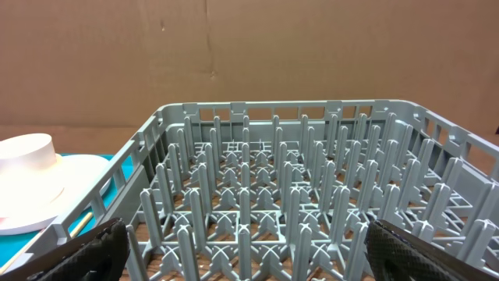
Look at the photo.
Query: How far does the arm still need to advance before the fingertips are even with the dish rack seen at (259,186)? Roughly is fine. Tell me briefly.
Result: About 9 inches, forward only.
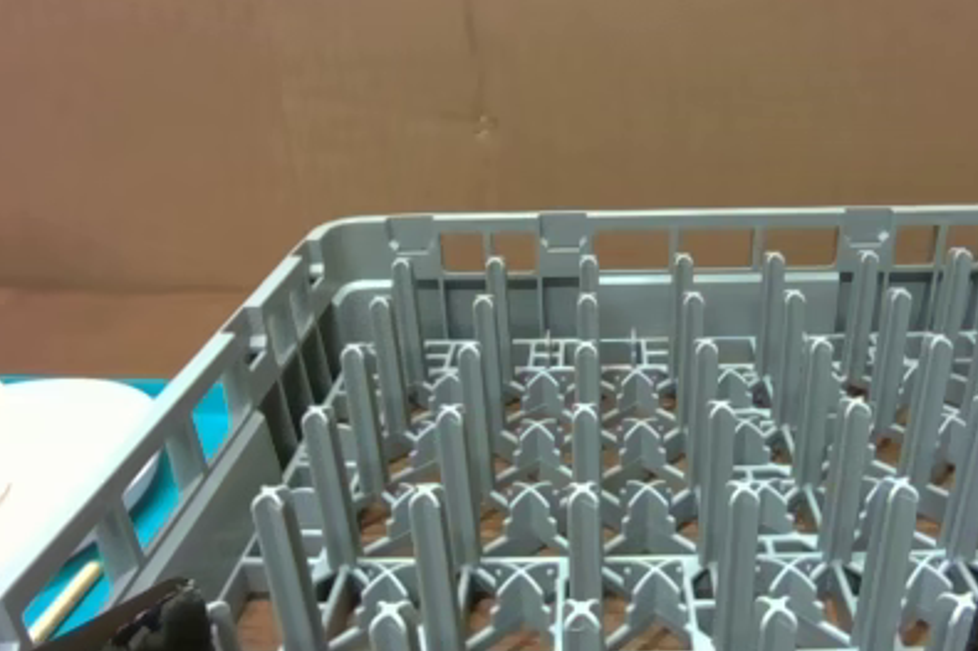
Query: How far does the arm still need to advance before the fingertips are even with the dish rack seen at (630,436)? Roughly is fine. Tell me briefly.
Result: About 11 inches, forward only.
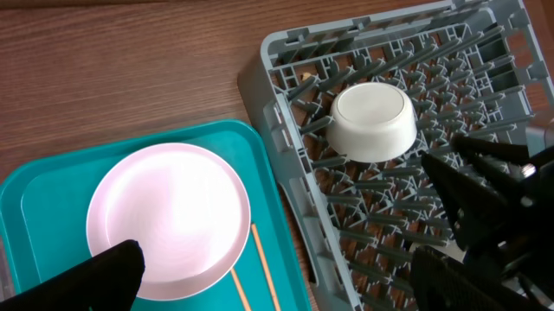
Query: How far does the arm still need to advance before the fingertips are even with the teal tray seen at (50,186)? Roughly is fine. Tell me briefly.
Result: About 8 inches, forward only.
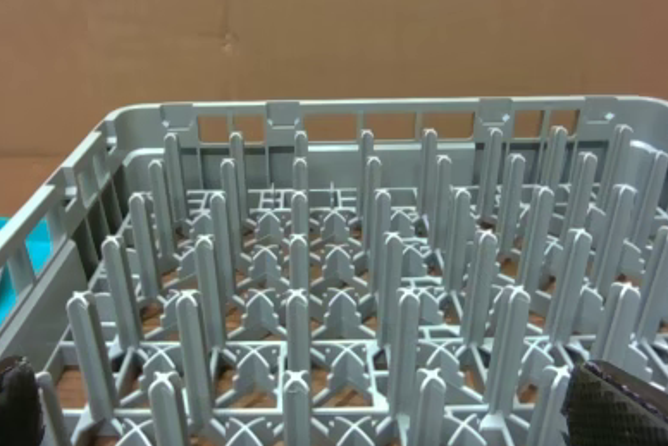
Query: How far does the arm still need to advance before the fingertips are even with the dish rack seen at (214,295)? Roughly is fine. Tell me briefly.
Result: About 8 inches, forward only.
